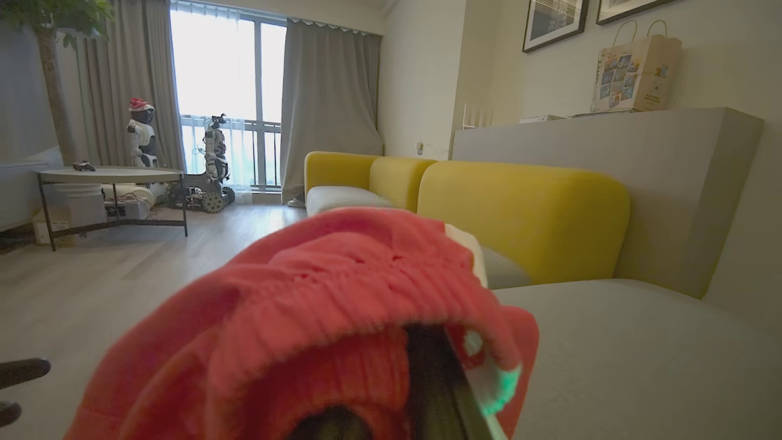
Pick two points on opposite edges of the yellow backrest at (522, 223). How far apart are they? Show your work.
Real size ≈ 35.6 cm
Edge pixels: (519, 264), (527, 166)
Size in pixels = sqrt((527 - 519)^2 + (264 - 166)^2) = 98 px
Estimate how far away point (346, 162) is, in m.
2.897
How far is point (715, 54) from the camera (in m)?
0.938
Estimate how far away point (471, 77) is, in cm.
208.2
